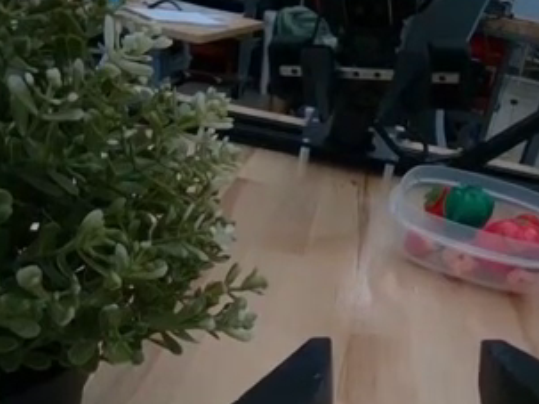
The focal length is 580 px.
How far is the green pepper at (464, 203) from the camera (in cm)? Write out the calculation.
True size ≈ 4.6 cm
Opposite edges: (445, 197), (491, 212)
Size in the image = √((491 - 445)² + (212 - 197)²) = 48 px
Distance = focal length · true size / size in the image = 580 · 4.6 / 48 = 55.6 cm
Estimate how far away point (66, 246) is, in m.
0.15
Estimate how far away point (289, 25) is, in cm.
54.9
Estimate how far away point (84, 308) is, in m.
0.16
